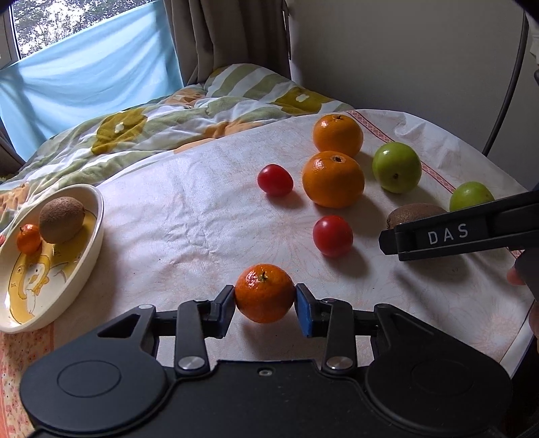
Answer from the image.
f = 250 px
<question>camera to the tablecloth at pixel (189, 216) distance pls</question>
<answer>9.4 inches</answer>
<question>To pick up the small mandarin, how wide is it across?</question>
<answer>1.4 inches</answer>
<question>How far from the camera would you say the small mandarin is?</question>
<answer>5.2 inches</answer>
